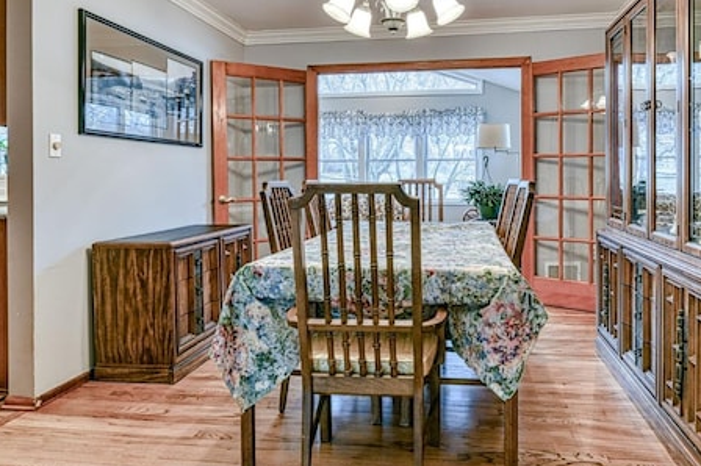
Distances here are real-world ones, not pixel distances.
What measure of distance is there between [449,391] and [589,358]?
99 centimetres

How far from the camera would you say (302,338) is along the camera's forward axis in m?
1.88

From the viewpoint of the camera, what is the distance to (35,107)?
2.71 meters

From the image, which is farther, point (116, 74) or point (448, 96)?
point (448, 96)

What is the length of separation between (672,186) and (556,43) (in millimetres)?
2751

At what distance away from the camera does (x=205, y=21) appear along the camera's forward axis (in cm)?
441

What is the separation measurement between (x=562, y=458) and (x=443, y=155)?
6.09m

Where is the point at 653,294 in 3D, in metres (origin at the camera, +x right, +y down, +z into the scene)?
(1.27, 0.26, 2.51)

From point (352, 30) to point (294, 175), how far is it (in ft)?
7.50

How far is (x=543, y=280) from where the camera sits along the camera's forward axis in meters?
4.85

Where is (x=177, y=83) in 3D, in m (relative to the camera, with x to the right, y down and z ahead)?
(-1.18, -1.03, 4.03)

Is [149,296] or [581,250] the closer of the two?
[149,296]

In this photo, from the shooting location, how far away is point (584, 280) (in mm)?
4659

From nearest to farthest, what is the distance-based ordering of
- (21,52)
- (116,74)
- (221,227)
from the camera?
1. (21,52)
2. (116,74)
3. (221,227)

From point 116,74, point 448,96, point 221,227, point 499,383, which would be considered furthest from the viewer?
point 448,96

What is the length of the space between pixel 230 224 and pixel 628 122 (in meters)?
2.92

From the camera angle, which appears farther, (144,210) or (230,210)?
(230,210)

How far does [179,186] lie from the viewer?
4.17m

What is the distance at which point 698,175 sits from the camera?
2.12 metres

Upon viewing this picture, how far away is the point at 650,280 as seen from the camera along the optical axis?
100 inches

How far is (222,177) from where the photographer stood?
15.3ft

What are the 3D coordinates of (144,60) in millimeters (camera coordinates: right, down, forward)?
(-1262, -1062, 3606)

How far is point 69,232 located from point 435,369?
192cm
